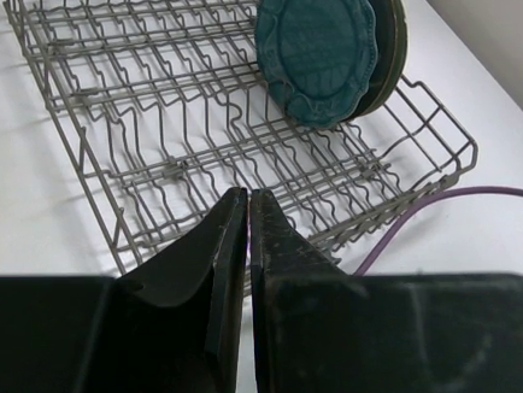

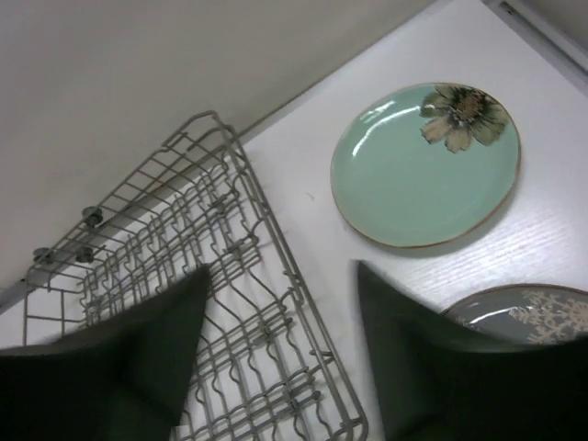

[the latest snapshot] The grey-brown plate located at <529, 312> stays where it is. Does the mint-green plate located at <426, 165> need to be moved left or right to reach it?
right
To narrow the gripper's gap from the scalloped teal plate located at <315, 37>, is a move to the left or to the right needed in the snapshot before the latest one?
right
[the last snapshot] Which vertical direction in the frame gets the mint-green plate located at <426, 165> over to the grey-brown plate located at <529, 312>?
down
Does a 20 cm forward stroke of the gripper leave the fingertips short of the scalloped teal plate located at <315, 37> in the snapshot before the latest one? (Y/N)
Y
